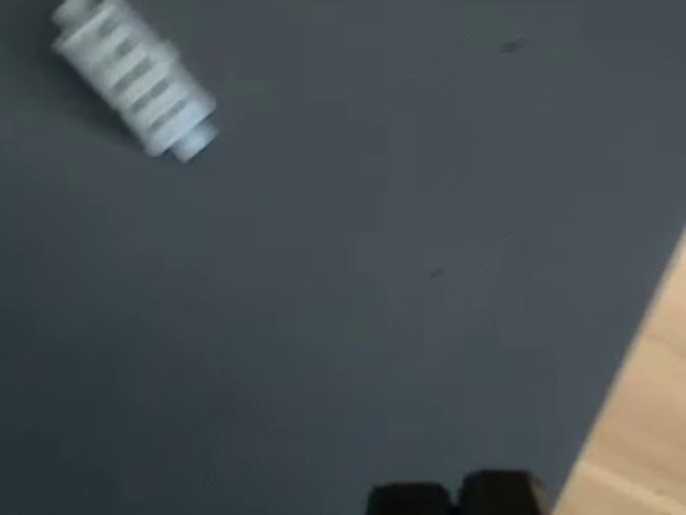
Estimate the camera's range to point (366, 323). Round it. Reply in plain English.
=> The depth of point (366, 323) is 26 centimeters.
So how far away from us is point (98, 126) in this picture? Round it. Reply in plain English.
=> Point (98, 126) is at a depth of 24 centimeters.
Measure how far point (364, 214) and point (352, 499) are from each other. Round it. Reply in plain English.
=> Point (364, 214) and point (352, 499) are 5 centimeters apart.
